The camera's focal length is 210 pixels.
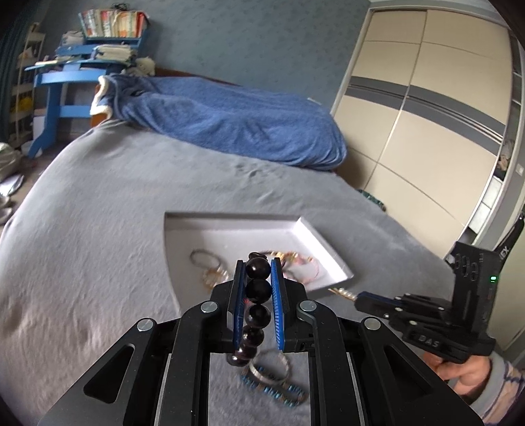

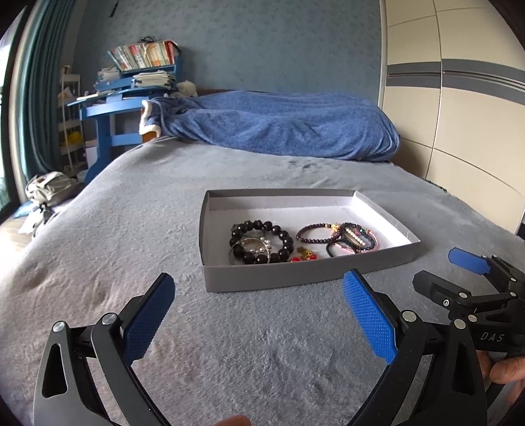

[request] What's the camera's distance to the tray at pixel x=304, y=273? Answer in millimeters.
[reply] 199 millimetres
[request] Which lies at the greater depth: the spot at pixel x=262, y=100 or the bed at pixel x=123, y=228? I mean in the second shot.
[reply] The spot at pixel x=262, y=100
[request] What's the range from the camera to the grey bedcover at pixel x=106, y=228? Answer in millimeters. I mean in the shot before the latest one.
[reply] 274 millimetres
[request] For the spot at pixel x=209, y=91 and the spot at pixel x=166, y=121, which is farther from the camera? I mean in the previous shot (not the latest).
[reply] The spot at pixel x=209, y=91
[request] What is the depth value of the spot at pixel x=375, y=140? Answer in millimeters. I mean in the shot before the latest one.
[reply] 1511 millimetres
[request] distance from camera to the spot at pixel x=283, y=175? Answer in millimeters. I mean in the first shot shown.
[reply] 845 millimetres
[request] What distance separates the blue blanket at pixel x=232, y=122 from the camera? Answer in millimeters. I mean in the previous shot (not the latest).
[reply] 941 millimetres
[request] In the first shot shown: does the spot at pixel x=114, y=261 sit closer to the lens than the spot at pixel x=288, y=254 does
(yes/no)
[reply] Yes
